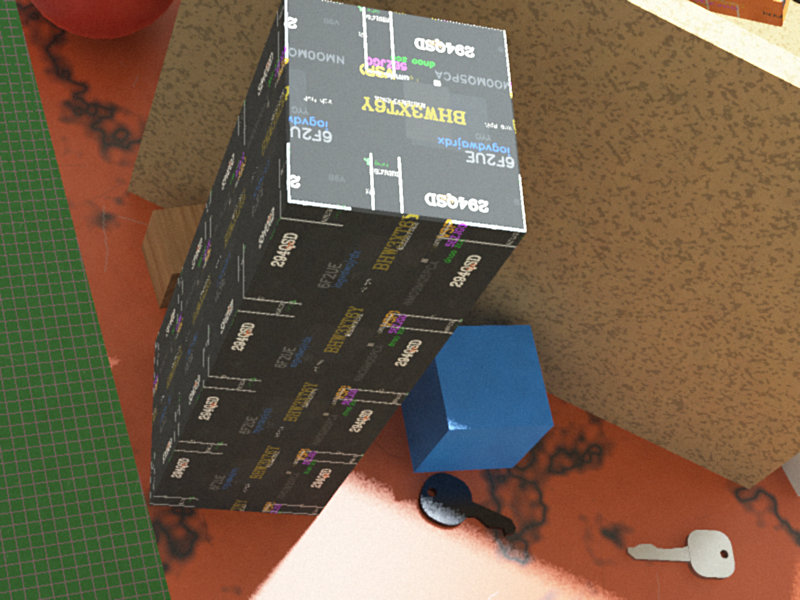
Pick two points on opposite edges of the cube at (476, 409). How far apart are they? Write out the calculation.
Real size ~ 6.1 cm
Endpoints: (472, 326), (480, 468)
Size in the image = sqrt((480 - 472)**2 + (468 - 326)**2) = 142 px
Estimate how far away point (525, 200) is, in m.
0.551
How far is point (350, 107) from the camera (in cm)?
40.5
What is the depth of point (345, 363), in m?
0.468
